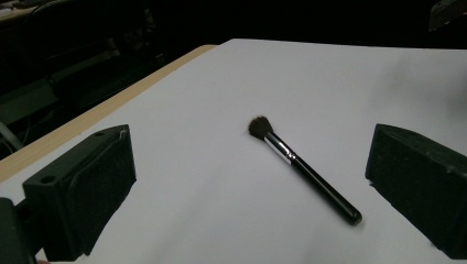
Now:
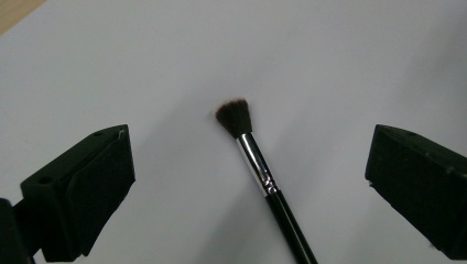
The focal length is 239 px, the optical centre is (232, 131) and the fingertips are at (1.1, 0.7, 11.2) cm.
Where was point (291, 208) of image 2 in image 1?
[313, 168]
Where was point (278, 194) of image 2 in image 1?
[298, 159]
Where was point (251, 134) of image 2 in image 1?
[273, 132]
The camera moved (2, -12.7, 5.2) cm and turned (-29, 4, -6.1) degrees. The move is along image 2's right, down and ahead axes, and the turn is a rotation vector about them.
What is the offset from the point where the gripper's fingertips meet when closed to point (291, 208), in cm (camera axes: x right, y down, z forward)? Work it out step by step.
Same point in image 1: (313, 168)
Lens distortion: small
Corrected for the turn = (313, 168) rotated by (29, -4, 6.1) degrees = (300, 52)
Parallax in y = 52 - 208 = -156 px
Pixels from centre = 52 - 131 = -79 px
Depth = (focal length × move down - pixels from centre × move ahead) / parallax = (239 × (-12.7) - (-79) × 5.2) / (-156) = (-3035.3 - (-410.8)) / (-156) = -2624.5 / (-156) = 16.8 cm
Right of the camera = (x - centre x) × depth / focal length = (291 - 232) × 16.8 / 239 = 4.1 cm
Down from the camera = (y - centre y) × depth / focal length = (208 - 131) × 16.8 / 239 = 5.4 cm
From the fingertips = (right, down, depth) - fingertips = (4.1, 5.4, 16.8) - (1.1, 0.7, 11.2) = (3.0, 4.7, 5.6) cm
Would the fingertips close on that exact spot? no
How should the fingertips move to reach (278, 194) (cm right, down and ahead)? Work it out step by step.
Same point in image 1: (298, 159)
Lens distortion: small
Corrected for the turn = (298, 159) rotated by (29, -4, 6.1) degrees = (287, 40)
Parallax in y = 40 - 194 = -154 px
Pixels from centre = 40 - 131 = -91 px
Depth = (focal length × move down - pixels from centre × move ahead) / parallax = (239 × (-12.7) - (-91) × 5.2) / (-154) = (-3035.3 - (-473.2)) / (-154) = -2562.1 / (-154) = 16.6 cm
Right of the camera = (x - centre x) × depth / focal length = (278 - 232) × 16.6 / 239 = 3.2 cm
Down from the camera = (y - centre y) × depth / focal length = (194 - 131) × 16.6 / 239 = 4.4 cm
From the fingertips = (right, down, depth) - fingertips = (3.2, 4.4, 16.6) - (1.1, 0.7, 11.2) = (2.1, 3.7, 5.4) cm
Would the fingertips close on that exact spot? no
